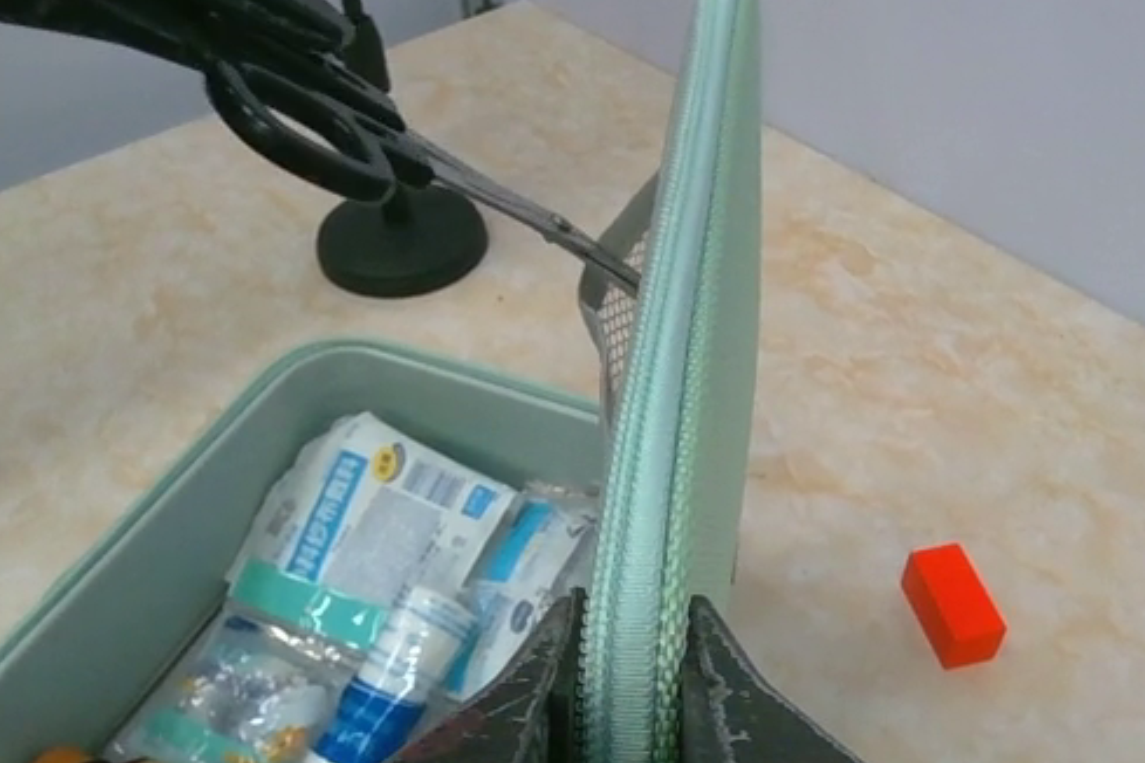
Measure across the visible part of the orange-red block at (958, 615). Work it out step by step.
Actual span ≈ 5.5 cm
Edge pixels: (926, 551), (982, 662)
Span in pixels = √((982 − 926)² + (662 − 551)²) = 124 px
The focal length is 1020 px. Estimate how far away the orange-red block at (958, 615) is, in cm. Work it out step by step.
Depth = focal length × actual span / span in pixels = 1020 × 5.5 / 124 = 45.2 cm
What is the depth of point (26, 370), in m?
0.586
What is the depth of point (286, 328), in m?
0.610
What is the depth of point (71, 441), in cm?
54.9
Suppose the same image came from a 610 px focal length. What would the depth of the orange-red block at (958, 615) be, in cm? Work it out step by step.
Depth = focal length × actual span / span in pixels = 610 × 5.5 / 124 = 27.1 cm
